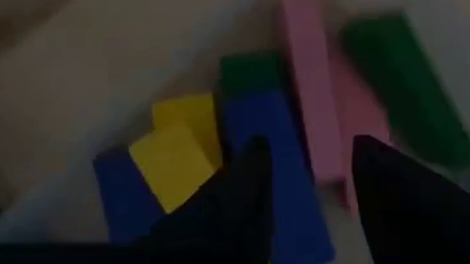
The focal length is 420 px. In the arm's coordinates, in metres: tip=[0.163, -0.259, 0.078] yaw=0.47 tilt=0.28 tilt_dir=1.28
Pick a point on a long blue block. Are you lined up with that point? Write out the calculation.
Long blue block: pixel (255, 112)
Going straight down, the gripper lands at: (278, 108)
Error right in the picture ≈ -0.009 m
Error up in the picture ≈ -0.001 m
Picture right, in the arm's axes = (cos(yaw), sin(yaw)) = (cos(0.47), sin(0.47)) = (0.892, 0.453)
Picture up, in the arm's axes = (-sin(yaw), cos(yaw)) = (-0.453, 0.892)
Move = error right × picture right + error up × picture up = -0.009 × (0.892, 0.453) + (-0.001) × (-0.453, 0.892) = (-0.008, -0.005) m
Goal = tip + move = (0.163, -0.259) + (-0.008, -0.005) = (0.155, -0.264) m
Length of the move = √((-0.008)² + (-0.005)²) = 0.009 m
Lined up (within 0.02 m)? 0.009 < 0.02, so yes
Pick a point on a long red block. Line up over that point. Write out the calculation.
Long red block: pixel (302, 30)
Going straight down, the gripper lands at: (278, 108)
Error right in the picture ≈ 0.011 m
Error up in the picture ≈ 0.029 m
Picture right, in the arm's axes = (cos(yaw), sin(yaw)) = (cos(0.47), sin(0.47)) = (0.892, 0.453)
Picture up, in the arm's axes = (-sin(yaw), cos(yaw)) = (-0.453, 0.892)
Move = error right × picture right + error up × picture up = 0.011 × (0.892, 0.453) + 0.029 × (-0.453, 0.892) = (-0.003, 0.031) m
Goal = tip + move = (0.163, -0.259) + (-0.003, 0.031) = (0.160, -0.228) m
Length of the move = √((-0.003)² + 0.031²) = 0.031 m
Lined up already (within 0.02 m)? 0.031 ≥ 0.02, so no
